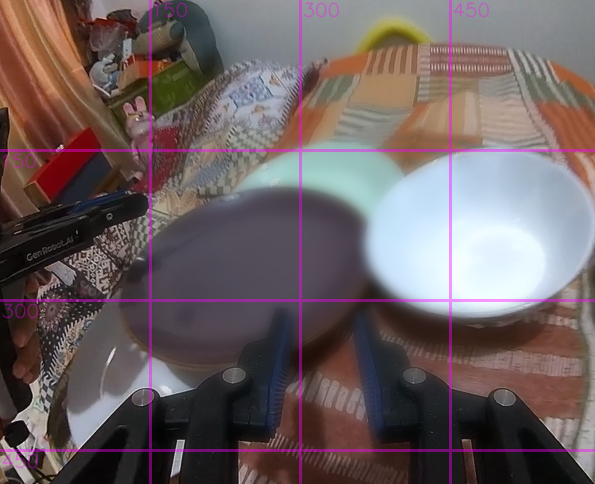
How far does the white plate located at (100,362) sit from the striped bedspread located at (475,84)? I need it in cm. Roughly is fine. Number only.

68

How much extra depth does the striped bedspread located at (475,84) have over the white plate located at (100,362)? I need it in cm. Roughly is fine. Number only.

20

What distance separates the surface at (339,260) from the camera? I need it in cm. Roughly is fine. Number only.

20

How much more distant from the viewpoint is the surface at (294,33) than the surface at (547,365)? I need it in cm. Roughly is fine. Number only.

110

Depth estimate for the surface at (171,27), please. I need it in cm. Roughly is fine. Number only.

113

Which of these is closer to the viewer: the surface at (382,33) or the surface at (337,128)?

surface at (337,128)

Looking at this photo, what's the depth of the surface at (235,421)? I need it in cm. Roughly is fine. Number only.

6

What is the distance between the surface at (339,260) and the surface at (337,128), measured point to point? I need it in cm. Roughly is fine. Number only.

34

